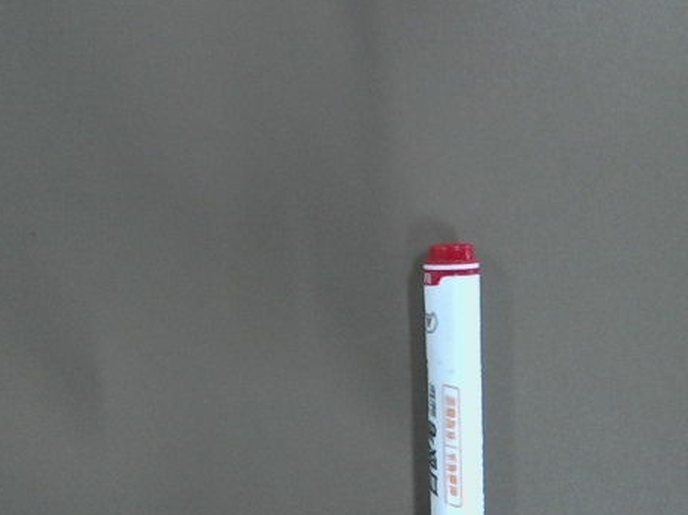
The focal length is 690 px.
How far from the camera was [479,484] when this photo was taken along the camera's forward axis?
19.9 centimetres

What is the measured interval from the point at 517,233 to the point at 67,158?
0.14m

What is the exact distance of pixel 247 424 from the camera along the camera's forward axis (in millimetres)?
209

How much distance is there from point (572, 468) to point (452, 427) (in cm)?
4.5

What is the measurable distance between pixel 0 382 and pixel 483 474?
149mm

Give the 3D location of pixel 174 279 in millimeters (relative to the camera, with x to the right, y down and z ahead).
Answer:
(-51, 7, 207)

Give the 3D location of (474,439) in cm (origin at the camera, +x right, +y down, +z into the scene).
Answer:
(3.7, 5.2, 19.8)

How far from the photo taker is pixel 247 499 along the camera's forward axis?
0.21 meters

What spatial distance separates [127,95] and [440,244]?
103 millimetres

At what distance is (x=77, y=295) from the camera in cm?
20.6

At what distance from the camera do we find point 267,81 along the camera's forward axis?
0.20m

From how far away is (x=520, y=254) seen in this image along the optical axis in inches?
8.22

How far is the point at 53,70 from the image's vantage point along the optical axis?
20.3 centimetres

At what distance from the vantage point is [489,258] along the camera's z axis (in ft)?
0.69

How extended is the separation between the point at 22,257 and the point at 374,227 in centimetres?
10.6

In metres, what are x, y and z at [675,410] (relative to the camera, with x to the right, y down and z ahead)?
(0.102, 0.047, 0.212)

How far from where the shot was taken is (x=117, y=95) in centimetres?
20.4

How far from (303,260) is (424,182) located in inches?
1.72
